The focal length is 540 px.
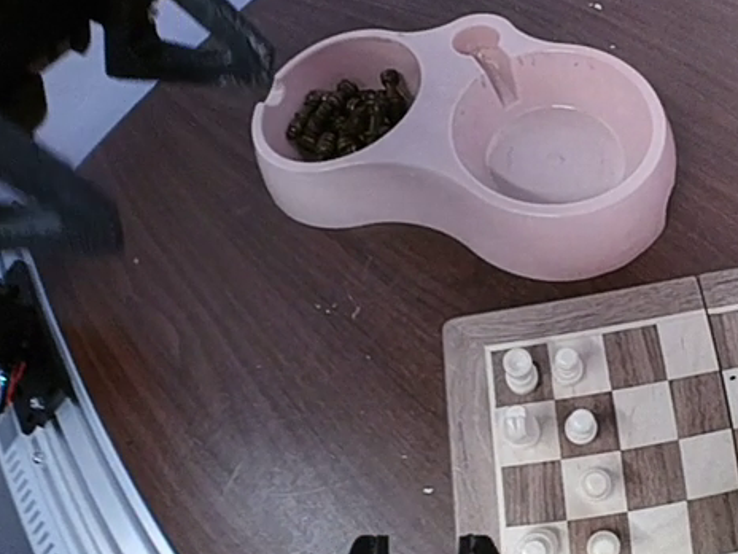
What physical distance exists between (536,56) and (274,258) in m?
0.230

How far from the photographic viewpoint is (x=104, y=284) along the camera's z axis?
1.455 feet

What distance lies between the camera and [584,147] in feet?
1.072

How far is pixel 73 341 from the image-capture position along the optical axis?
1.406 feet

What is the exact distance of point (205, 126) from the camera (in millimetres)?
486

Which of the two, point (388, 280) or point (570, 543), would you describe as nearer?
point (570, 543)

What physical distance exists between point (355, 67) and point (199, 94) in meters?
0.196

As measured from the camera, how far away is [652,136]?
0.269 m

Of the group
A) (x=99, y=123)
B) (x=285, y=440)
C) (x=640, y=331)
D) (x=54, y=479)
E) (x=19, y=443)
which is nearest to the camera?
(x=640, y=331)

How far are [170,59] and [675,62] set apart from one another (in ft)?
1.168

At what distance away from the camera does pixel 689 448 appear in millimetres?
218

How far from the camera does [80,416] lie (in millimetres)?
389

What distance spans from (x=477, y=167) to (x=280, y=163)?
0.129 m

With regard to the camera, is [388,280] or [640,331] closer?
[640,331]

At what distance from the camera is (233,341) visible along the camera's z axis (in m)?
0.367

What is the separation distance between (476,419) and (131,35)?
0.761 ft

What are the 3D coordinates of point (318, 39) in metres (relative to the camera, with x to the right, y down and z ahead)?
(-0.051, -0.229, 0.488)

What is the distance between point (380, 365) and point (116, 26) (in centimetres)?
23.3

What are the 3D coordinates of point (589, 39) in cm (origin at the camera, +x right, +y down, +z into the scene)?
(17.4, -19.1, 37.9)

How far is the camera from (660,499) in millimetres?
214

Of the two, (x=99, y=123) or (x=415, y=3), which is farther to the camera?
(x=99, y=123)

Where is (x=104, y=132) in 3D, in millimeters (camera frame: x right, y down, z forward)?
(-311, -165, 565)

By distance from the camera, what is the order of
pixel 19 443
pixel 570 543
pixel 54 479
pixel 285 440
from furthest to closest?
pixel 19 443, pixel 54 479, pixel 285 440, pixel 570 543
